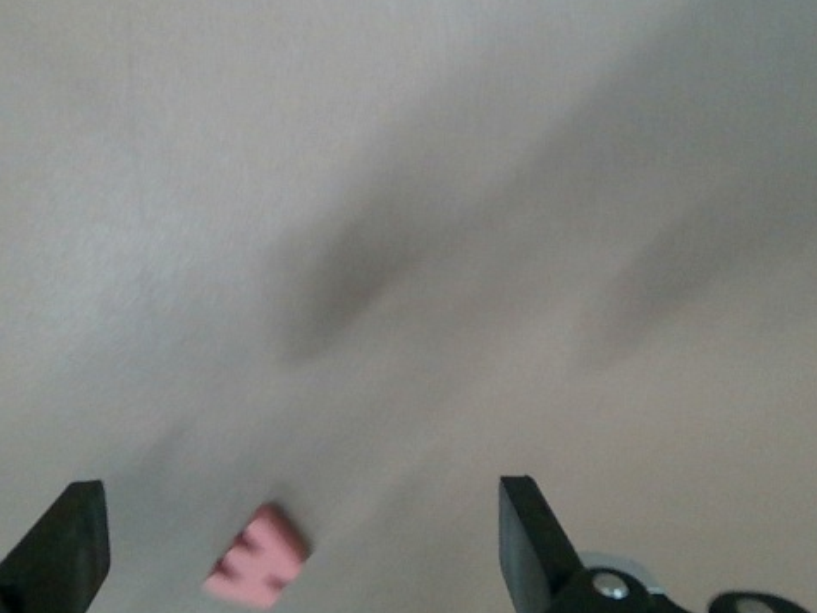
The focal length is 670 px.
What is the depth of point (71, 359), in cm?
22.1
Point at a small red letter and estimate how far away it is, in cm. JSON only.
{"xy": [255, 555], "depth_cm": 22.4}
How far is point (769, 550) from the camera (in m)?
0.215
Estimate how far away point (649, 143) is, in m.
0.189
